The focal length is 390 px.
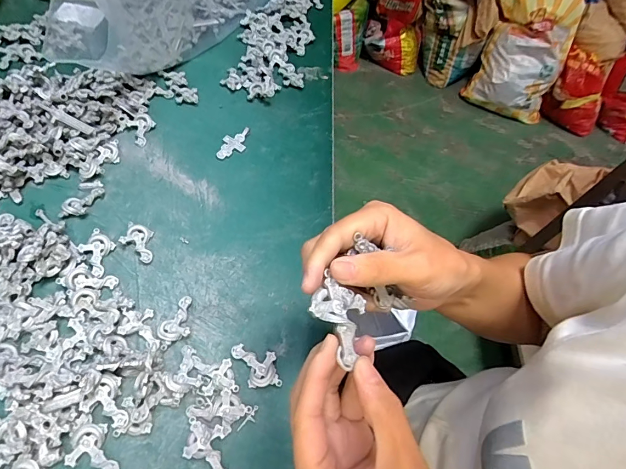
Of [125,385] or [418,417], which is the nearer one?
[125,385]

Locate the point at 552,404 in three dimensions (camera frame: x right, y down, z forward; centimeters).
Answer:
(13.5, 9.6, 22.9)

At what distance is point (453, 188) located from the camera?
1.528 metres

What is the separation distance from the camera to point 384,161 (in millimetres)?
1522

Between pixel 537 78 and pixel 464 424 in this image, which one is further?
pixel 537 78

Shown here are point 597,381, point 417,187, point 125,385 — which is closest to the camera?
point 597,381

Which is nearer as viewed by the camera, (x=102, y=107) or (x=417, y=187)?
(x=102, y=107)

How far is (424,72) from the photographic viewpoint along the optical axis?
1955mm

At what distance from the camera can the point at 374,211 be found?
0.778 feet

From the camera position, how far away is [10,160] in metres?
0.401

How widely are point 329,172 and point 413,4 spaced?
160.1cm

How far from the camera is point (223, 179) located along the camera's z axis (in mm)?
449

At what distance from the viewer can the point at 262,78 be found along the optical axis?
0.542 meters

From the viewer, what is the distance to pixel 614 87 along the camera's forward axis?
5.747ft

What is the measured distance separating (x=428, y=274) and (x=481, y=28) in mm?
1928

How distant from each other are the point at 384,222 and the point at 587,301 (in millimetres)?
158

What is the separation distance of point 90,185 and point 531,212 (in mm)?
1040

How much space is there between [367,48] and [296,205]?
173.8cm

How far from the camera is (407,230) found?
24.0cm

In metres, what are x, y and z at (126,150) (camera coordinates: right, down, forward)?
(-0.227, -0.102, 0.453)

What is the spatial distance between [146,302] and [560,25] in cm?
195.3

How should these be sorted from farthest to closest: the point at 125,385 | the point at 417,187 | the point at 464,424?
the point at 417,187, the point at 464,424, the point at 125,385

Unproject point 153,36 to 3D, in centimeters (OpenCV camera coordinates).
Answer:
(-23.6, -29.3, 55.6)
